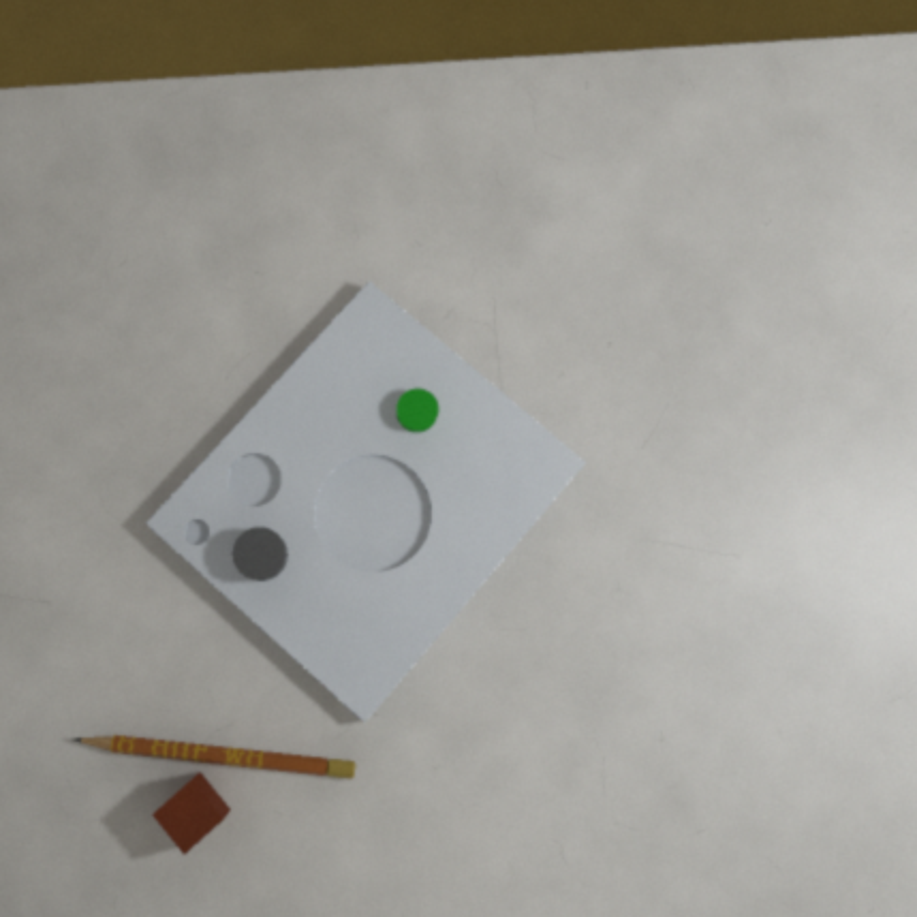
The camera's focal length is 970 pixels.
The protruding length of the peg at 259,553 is 1 centimeter.
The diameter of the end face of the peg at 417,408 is 2 centimeters.
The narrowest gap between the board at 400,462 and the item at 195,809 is 6 centimeters.
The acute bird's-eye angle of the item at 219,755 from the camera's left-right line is 5 deg.
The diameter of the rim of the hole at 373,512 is 5 centimeters.
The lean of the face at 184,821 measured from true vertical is 90 deg.
